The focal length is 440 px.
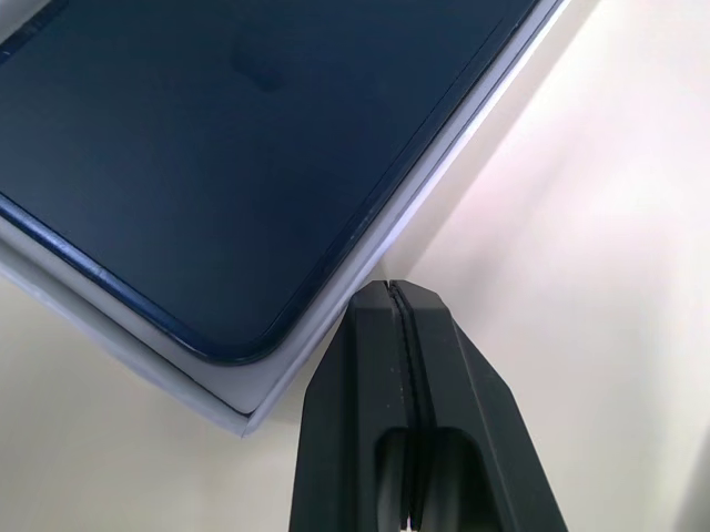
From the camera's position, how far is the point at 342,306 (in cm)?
9.0

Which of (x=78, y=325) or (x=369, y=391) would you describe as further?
(x=78, y=325)

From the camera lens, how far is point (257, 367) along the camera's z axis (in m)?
0.084

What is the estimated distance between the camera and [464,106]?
0.345ft

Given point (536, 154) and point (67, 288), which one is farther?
point (536, 154)

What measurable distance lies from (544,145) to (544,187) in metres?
0.012

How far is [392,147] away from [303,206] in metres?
0.025

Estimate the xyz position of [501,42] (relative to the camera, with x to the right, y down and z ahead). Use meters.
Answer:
(0.037, -0.054, 0.105)

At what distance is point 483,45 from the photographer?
107 millimetres

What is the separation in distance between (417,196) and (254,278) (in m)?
0.039

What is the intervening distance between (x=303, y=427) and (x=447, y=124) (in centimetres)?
7.4

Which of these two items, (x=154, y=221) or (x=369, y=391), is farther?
(x=154, y=221)

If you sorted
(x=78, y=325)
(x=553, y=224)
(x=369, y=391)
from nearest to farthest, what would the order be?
(x=369, y=391), (x=78, y=325), (x=553, y=224)

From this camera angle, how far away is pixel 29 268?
8.6 centimetres

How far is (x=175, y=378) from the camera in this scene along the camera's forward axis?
83 mm

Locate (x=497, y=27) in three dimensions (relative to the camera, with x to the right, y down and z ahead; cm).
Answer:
(3.7, -6.0, 10.8)

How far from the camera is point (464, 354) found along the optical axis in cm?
6.8

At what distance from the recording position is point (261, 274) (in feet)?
0.287

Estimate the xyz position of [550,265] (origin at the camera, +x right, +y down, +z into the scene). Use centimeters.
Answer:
(5.3, 0.0, 11.4)

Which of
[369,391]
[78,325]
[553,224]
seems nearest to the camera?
[369,391]

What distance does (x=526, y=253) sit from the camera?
0.115 m

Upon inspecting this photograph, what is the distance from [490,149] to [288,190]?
2.21 inches

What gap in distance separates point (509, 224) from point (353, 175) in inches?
1.85
